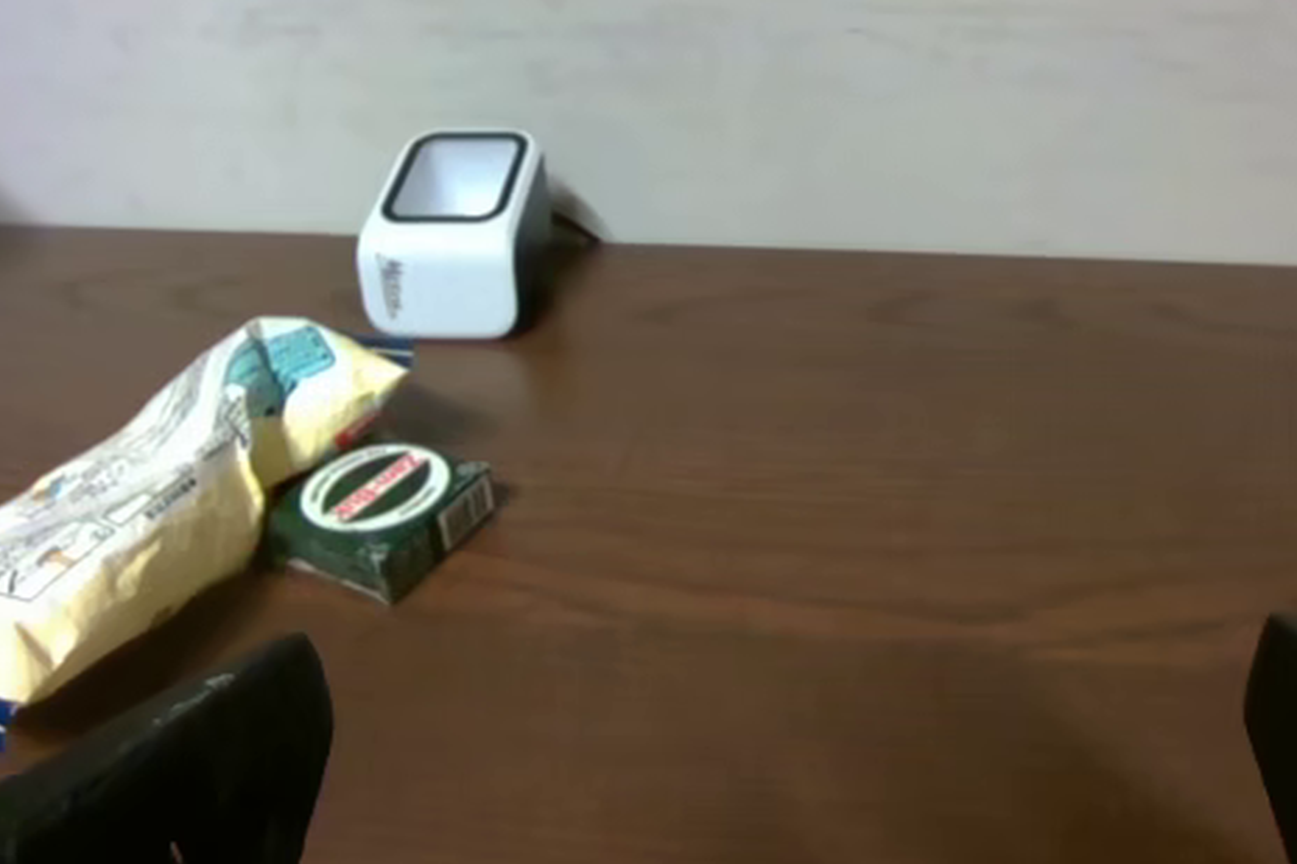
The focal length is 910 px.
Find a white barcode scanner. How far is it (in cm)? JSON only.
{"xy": [457, 230], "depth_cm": 48.3}
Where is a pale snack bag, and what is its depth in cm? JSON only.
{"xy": [15, 596], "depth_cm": 27.2}
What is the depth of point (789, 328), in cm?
51.4
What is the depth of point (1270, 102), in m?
0.524
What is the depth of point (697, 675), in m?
0.304
